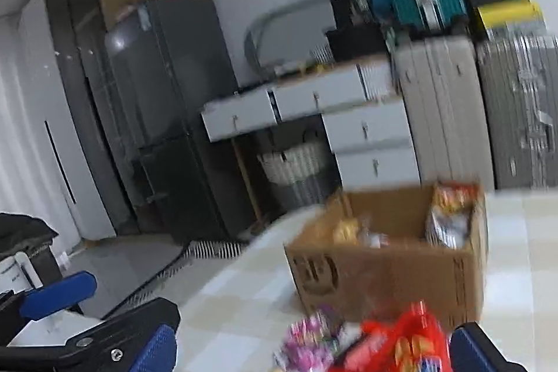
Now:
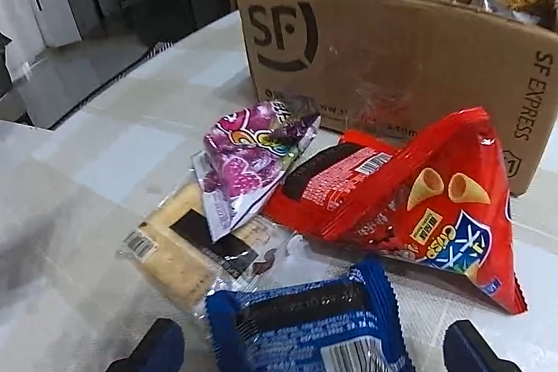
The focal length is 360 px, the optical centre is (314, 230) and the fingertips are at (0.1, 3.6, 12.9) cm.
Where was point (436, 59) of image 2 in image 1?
[403, 276]
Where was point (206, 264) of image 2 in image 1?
out of view
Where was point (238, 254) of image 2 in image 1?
out of view
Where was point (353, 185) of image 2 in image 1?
[369, 358]
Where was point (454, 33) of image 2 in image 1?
[408, 261]
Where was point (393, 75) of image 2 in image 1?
[383, 289]
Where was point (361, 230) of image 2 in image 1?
out of view
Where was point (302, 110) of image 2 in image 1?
[336, 318]
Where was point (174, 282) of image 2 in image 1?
out of view
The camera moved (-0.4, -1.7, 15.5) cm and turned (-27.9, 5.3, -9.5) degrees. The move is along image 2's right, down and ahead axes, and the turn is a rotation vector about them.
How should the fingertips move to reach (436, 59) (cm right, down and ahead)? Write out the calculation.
In image 1: (403, 276)
Lens distortion: too large to triangulate
Depth: about 16.2 cm
Right of the camera: about 6.2 cm
Down from the camera: about -8.8 cm
Offset = (right, down, depth) - fingertips = (6.2, -8.8, 16.2) - (0.1, 3.6, 12.9) = (6.1, -12.4, 3.3) cm
Would the fingertips close on that exact spot? no
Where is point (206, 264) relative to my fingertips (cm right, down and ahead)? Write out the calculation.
In image 1: out of view, so can't triangulate
Depth: about 16.8 cm
Right of the camera: about -5.2 cm
Down from the camera: about 1.7 cm
Offset = (right, down, depth) - fingertips = (-5.2, 1.7, 16.8) - (0.1, 3.6, 12.9) = (-5.3, -1.9, 3.9) cm
Would the fingertips close on that exact spot? no
